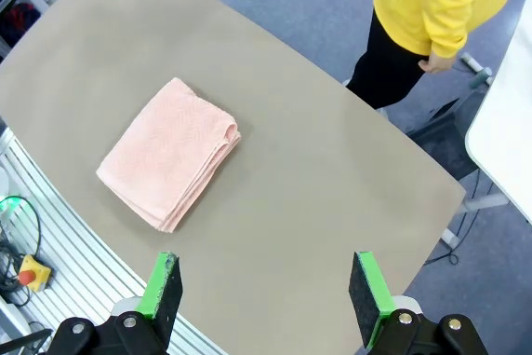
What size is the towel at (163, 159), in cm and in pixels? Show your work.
Actual span ≈ 25.3 cm
Edge pixels: (129, 206), (207, 102)
Apparent span = √((207 - 129)² + (206 - 102)²) = 130 px
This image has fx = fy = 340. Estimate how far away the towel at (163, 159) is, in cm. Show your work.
Depth = focal length × actual span / apparent span = 340 × 25.3 / 130 = 66.2 cm
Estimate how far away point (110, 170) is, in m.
0.630
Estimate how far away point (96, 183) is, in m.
0.693
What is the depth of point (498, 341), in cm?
136.1
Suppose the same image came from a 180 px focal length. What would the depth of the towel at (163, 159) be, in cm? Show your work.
Depth = focal length × actual span / apparent span = 180 × 25.3 / 130 = 35.0 cm
